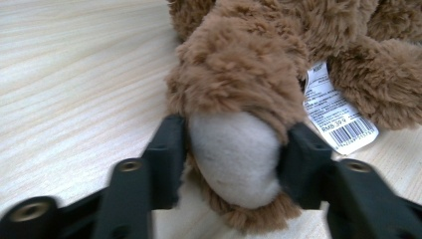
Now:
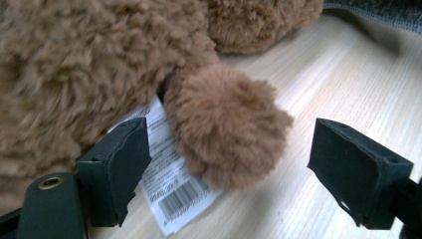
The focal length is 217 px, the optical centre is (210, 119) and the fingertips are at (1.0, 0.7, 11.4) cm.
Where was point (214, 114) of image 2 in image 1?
[408, 65]
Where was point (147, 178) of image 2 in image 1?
[316, 115]
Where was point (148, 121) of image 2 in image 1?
[318, 75]
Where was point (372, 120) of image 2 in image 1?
out of view
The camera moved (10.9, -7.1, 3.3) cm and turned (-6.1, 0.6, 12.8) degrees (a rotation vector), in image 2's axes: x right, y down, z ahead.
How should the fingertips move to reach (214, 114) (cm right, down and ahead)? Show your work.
Same point in image 1: (408, 65)
Lens distortion: small
Without the rotation = (408, 65) rotated by (6.1, -0.6, -12.8) degrees = (392, -4)
Parallax in x = 392 - 214 = 178 px
Pixels from centre = 392 - 210 = 182 px
Depth = (focal length · move right - pixels from centre · move ahead) / parallax = (217 · 10.9 - 182 · 3.3) / 178 = (2365.3 - 600.6) / 178 = 1764.7 / 178 = 9.9 cm
Right of the camera = (x - centre x) · depth / focal length = (214 - 210) · 9.9 / 217 = 0.2 cm
Down from the camera = (y - centre y) · depth / focal length = (114 - 119) · 9.9 / 217 = -0.2 cm
From the fingertips = (right, down, depth) - fingertips = (0.2, -0.2, 9.9) - (1.0, 0.7, 11.4) = (-0.8, -0.9, -1.5) cm
Is that point where the fingertips would close? maybe
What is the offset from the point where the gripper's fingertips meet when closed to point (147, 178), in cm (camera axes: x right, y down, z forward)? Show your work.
Same point in image 1: (316, 115)
Lens distortion: small
Without the rotation = (316, 115) rotated by (6.1, -0.6, -12.8) degrees = (308, 69)
Parallax in x = 308 - 147 = 161 px
Pixels from centre = 308 - 210 = 98 px
Depth = (focal length · move right - pixels from centre · move ahead) / parallax = (217 · 10.9 - 98 · 3.3) / 161 = (2365.3 - 323.4) / 161 = 2041.9 / 161 = 12.7 cm
Right of the camera = (x - centre x) · depth / focal length = (147 - 210) · 12.7 / 217 = -3.7 cm
Down from the camera = (y - centre y) · depth / focal length = (178 - 119) · 12.7 / 217 = 3.5 cm
From the fingertips = (right, down, depth) - fingertips = (-3.7, 3.5, 12.7) - (1.0, 0.7, 11.4) = (-4.7, 2.8, 1.3) cm
Is that point where the fingertips would close? no
